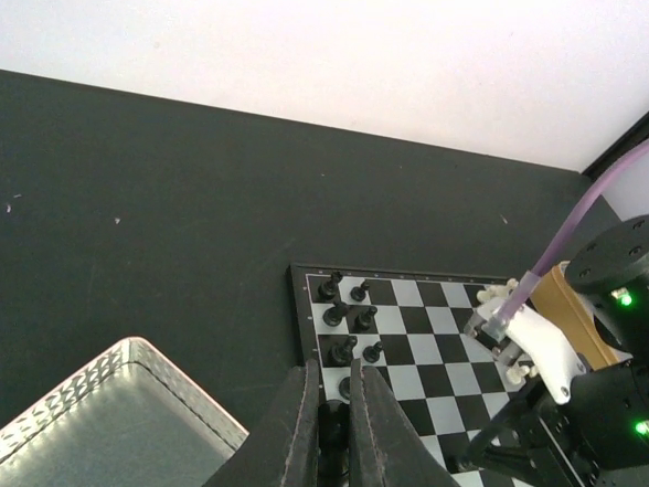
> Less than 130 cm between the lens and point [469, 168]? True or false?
true
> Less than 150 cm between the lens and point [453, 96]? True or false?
true
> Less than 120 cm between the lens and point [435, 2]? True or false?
true
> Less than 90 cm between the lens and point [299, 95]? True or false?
true
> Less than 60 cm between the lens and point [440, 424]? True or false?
true
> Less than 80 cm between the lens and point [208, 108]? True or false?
true
